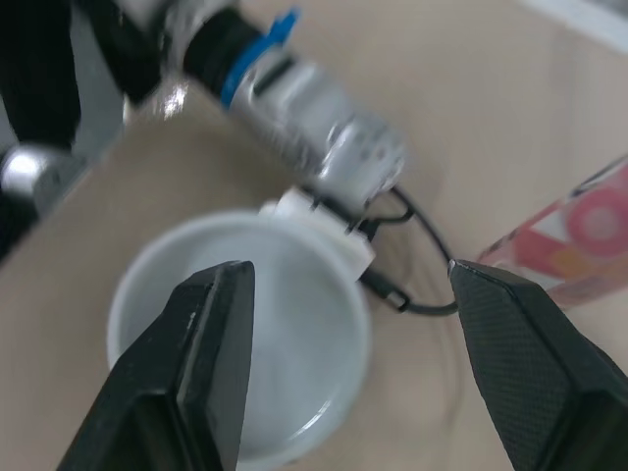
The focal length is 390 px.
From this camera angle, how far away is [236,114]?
243 millimetres

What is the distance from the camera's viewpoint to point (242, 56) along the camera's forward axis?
0.230 m

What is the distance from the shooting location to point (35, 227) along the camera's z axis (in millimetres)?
257

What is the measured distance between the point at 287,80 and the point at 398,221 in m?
0.129

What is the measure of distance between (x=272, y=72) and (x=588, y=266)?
0.216 metres

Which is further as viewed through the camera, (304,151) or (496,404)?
(304,151)

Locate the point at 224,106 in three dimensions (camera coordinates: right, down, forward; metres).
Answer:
(-0.058, -0.084, 0.246)

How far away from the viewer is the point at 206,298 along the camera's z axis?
0.070 m

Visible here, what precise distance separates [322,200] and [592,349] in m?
0.173

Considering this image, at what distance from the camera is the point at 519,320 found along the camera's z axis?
69 millimetres

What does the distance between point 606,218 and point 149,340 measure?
236mm

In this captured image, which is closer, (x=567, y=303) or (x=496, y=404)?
(x=496, y=404)

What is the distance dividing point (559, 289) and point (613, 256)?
0.040 m

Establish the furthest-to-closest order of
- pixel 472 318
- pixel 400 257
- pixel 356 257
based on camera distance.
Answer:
pixel 400 257
pixel 356 257
pixel 472 318

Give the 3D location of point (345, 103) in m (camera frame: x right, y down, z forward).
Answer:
(0.020, -0.084, 0.241)

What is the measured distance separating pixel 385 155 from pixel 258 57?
0.316 ft

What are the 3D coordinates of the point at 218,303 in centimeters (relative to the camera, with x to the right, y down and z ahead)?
(-1.7, 1.2, 7.0)

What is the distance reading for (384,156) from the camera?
0.769 feet

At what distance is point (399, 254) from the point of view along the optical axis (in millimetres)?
300

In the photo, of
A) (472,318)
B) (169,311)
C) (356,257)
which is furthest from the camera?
(356,257)

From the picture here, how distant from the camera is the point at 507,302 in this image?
73mm

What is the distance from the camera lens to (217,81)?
23.7 centimetres
